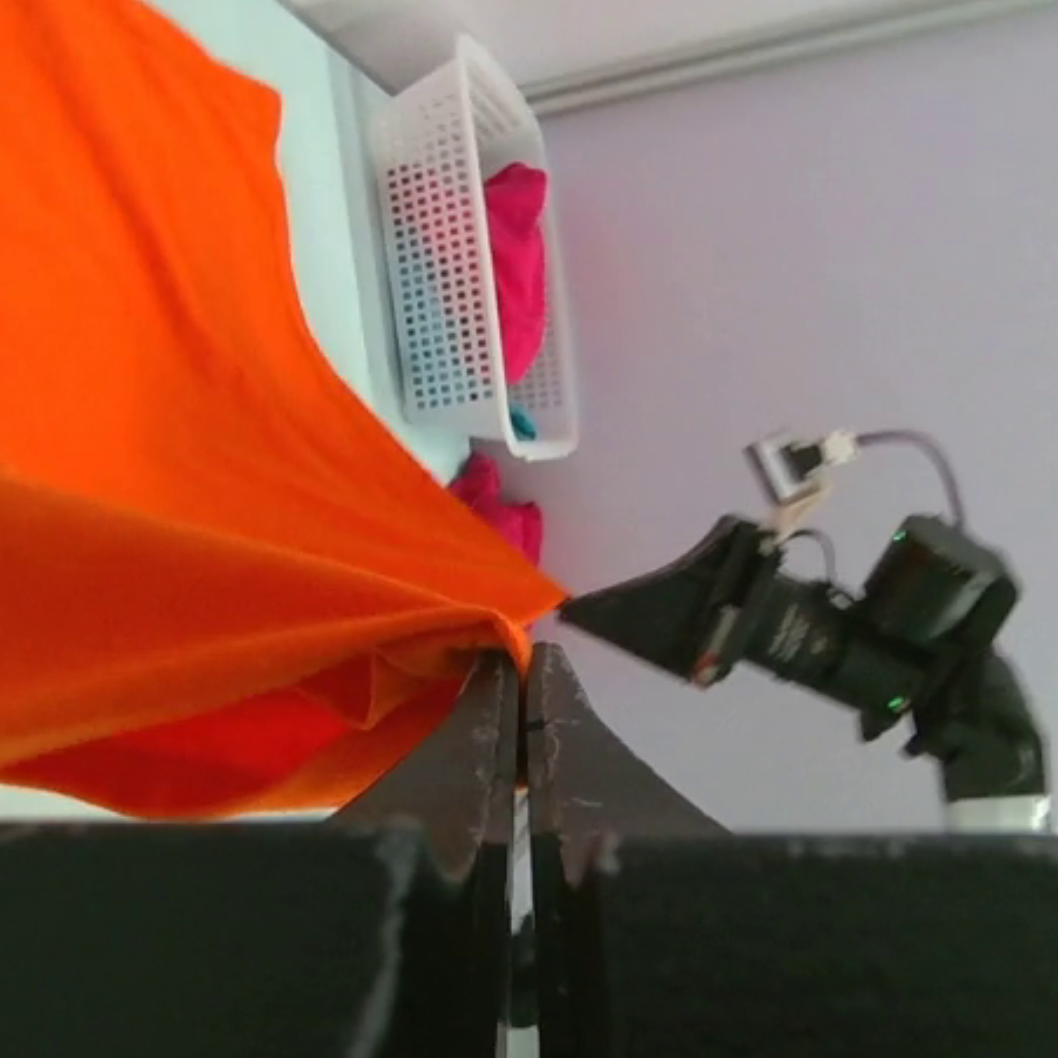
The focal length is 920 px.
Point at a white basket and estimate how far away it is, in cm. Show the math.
Location: (449, 132)
Edge pixels: (448, 66), (497, 440)
Apparent size = sqrt((497 - 448)^2 + (440 - 66)^2) = 377 px
Real size: about 30.3 cm
Distance = focal length * real size / apparent size = 920 * 30.3 / 377 = 73.9 cm
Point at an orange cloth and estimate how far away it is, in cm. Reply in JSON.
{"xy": [59, 179], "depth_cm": 42.7}
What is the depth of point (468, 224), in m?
0.74
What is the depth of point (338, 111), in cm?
74.2
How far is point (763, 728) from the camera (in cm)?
98.8
